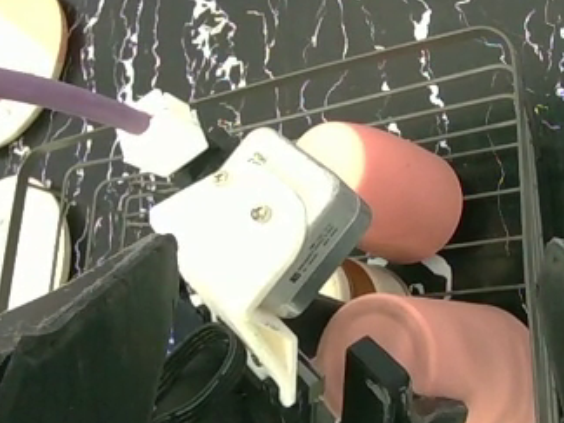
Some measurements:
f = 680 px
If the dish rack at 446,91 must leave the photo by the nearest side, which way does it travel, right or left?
Right

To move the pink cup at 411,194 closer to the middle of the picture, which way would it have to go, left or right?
Left

